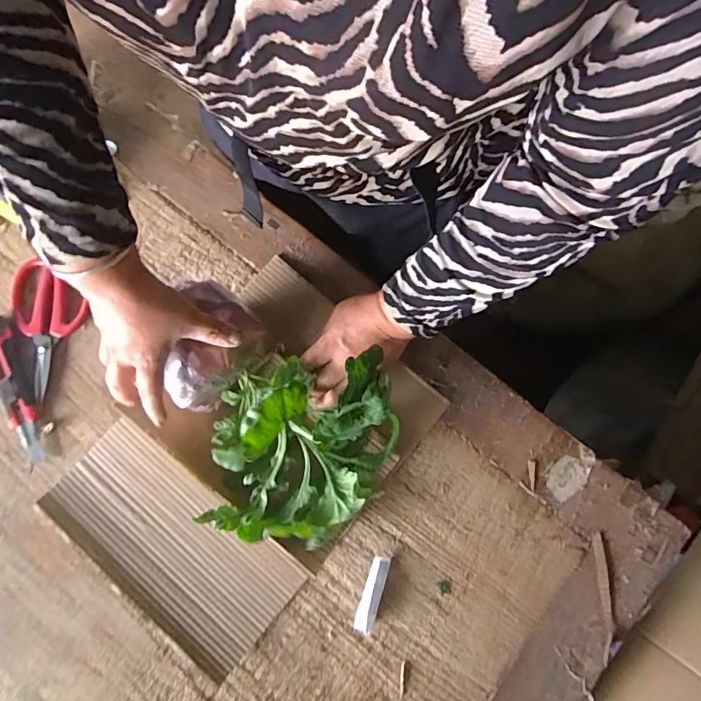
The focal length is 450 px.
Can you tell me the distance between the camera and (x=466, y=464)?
1.770 ft

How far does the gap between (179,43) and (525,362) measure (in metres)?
1.144

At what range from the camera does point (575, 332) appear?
1.114 m

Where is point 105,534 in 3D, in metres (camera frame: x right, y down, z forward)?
(-0.274, 0.205, 0.504)

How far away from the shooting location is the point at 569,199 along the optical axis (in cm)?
29.4

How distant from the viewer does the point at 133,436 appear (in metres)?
0.539

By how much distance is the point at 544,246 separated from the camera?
1.071 feet

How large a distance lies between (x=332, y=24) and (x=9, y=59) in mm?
209

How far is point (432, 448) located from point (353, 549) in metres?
0.148

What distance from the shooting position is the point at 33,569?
50.9 cm

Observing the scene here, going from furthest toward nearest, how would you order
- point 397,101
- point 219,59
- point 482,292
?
point 482,292 → point 219,59 → point 397,101

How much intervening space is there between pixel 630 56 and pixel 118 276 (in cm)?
33.5

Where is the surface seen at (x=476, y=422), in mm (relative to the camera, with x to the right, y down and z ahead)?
(153, 87, 548)

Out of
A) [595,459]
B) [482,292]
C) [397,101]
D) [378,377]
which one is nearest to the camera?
[397,101]

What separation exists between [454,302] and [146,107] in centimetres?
51.9

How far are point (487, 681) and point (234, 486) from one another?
346 millimetres

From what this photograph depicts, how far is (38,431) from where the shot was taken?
53.2 centimetres

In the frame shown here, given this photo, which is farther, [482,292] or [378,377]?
[378,377]

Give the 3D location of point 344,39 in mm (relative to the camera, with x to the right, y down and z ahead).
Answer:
(-2, -117, 169)

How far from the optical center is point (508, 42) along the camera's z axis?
16.0 centimetres

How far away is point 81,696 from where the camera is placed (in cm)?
48.3

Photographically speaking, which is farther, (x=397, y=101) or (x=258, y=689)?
(x=258, y=689)

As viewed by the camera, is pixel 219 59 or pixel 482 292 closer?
pixel 219 59
